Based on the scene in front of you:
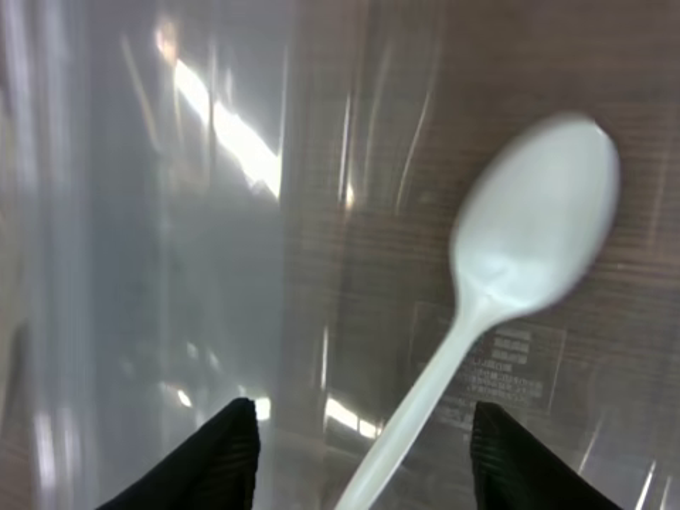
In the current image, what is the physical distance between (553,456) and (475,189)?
9.1 cm

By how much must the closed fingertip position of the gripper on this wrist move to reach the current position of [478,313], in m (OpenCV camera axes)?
(0.038, -0.017, 0.045)

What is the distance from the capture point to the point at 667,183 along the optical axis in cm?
12.1

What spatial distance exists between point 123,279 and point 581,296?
0.187 metres

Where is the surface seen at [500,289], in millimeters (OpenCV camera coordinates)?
(47, 10, 131)

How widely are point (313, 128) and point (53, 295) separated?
165mm

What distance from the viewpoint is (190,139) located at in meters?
0.184

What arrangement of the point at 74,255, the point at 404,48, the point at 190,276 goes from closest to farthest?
the point at 404,48
the point at 190,276
the point at 74,255

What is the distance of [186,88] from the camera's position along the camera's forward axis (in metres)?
0.181

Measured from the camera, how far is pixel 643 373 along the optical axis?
131 mm

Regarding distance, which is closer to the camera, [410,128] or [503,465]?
[503,465]

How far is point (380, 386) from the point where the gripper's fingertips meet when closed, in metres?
0.075

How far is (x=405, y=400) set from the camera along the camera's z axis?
159mm

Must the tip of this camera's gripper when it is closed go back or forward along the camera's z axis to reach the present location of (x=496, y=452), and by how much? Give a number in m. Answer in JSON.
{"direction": "back", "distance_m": 0.020}

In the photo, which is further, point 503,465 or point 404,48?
point 404,48

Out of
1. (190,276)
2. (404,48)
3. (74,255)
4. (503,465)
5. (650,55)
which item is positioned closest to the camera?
(503,465)

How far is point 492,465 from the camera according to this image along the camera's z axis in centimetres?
7.8

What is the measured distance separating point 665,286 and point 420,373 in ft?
0.262

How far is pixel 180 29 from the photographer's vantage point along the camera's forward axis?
0.178 meters

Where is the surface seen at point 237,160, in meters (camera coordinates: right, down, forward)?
(-0.039, -0.036, 0.177)

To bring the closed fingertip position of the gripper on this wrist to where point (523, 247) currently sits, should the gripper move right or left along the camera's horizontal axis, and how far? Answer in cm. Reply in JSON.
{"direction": "right", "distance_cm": 4.7}

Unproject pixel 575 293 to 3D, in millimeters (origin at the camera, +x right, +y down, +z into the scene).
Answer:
(71, 12, 135)

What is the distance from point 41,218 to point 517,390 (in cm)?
22.6

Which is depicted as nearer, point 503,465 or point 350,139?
point 503,465

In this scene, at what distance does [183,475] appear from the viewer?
6.4 centimetres

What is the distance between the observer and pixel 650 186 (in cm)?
12.3

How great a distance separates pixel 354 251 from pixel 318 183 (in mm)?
28
